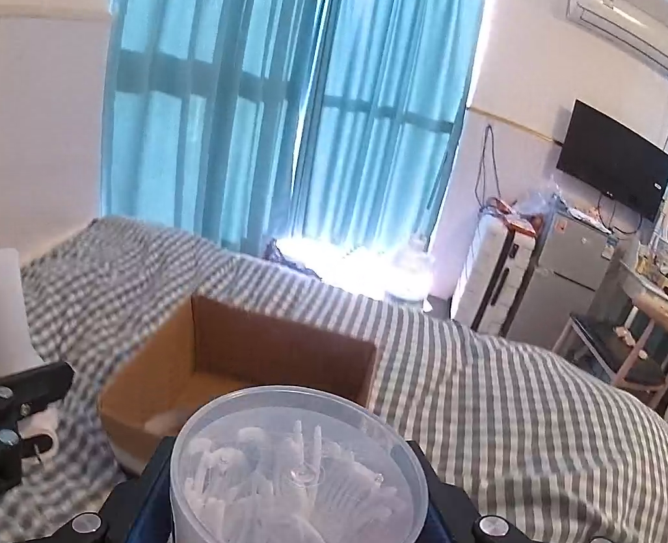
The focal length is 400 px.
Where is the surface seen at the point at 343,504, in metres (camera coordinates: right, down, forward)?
(0.003, 0.050, 0.077)

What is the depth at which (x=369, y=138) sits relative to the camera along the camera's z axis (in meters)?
2.360

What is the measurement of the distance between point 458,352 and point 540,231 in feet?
5.260

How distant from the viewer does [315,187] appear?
99.37 inches

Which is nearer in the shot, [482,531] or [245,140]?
[482,531]

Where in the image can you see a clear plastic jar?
(298, 529)

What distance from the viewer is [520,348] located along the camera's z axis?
582 millimetres

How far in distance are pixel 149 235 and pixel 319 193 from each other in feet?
6.055

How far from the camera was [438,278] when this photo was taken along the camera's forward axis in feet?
8.011

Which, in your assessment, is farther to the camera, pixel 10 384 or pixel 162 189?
pixel 162 189

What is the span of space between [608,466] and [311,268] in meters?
1.960

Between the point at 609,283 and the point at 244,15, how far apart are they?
2212mm

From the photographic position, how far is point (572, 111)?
5.959 feet

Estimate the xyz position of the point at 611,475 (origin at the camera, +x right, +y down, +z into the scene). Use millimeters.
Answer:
(302, 194, 308)

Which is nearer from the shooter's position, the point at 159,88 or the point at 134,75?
the point at 134,75

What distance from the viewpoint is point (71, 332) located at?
1.560 feet

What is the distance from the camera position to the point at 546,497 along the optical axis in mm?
300

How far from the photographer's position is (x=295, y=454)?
0.086 metres
